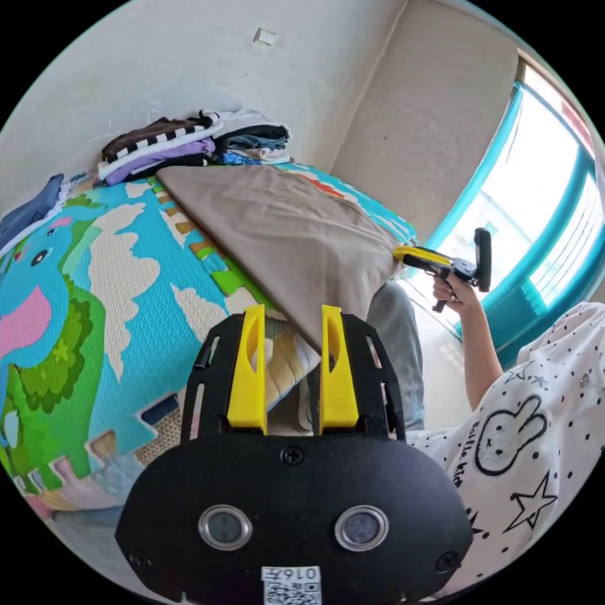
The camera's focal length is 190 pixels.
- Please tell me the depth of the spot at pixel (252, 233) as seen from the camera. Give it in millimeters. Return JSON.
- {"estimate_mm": 334}
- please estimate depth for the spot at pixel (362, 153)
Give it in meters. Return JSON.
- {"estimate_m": 1.553}
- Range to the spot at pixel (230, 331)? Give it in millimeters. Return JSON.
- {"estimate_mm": 96}
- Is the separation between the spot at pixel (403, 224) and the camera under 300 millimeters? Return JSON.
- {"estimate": false}
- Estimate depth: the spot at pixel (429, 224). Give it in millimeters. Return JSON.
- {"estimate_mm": 1509}
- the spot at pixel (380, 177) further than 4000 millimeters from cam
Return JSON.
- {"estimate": false}
